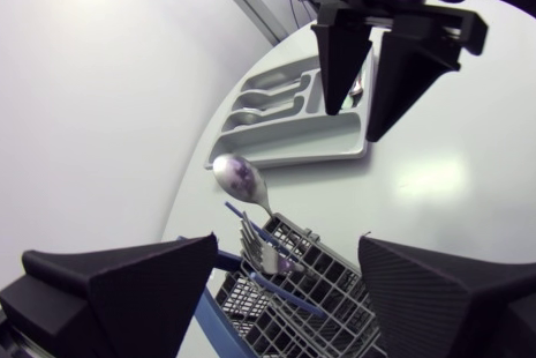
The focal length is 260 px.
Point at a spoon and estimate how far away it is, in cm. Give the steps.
Position in the image: (240, 178)
Edges: (215, 161), (266, 196)
Size in pixels = √((266 − 215)² + (196 − 161)²) = 62 px
Real size ≈ 6.2 cm
Distance from the camera = focal length × real size ÷ size in pixels = 260 × 6.2 ÷ 62 = 26.0 cm
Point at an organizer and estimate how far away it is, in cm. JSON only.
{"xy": [280, 131], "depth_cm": 50.8}
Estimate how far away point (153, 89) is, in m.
0.678
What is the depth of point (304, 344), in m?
0.192
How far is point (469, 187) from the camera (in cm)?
28.0
